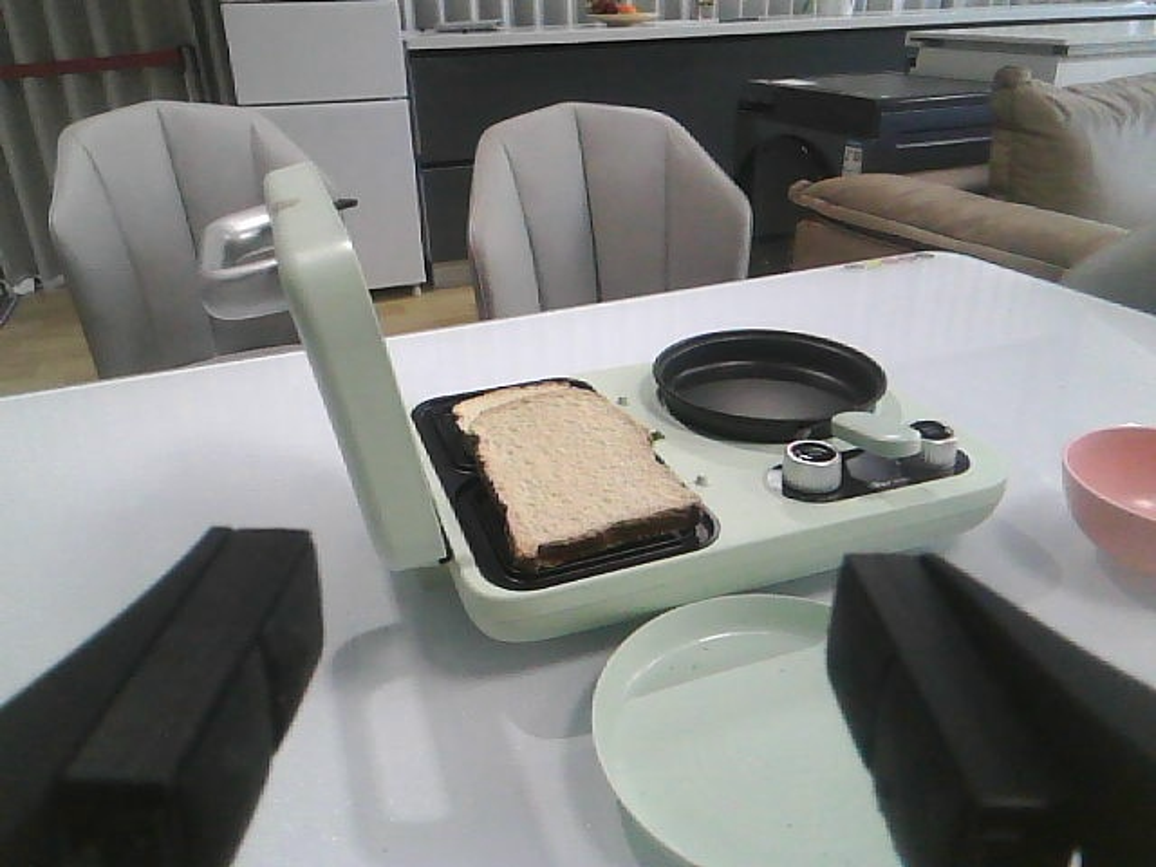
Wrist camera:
**Question:** Not the length, the width: how wide is the lid near 322,280?
**Answer:** 0.031 m

**Question:** ok so the pink bowl and the green plate, which one is further away from the camera in this shot
**Answer:** The pink bowl

**Question:** What's the length of the vector from the green plate near 728,757 to the lid near 322,280?
**Answer:** 0.283 m

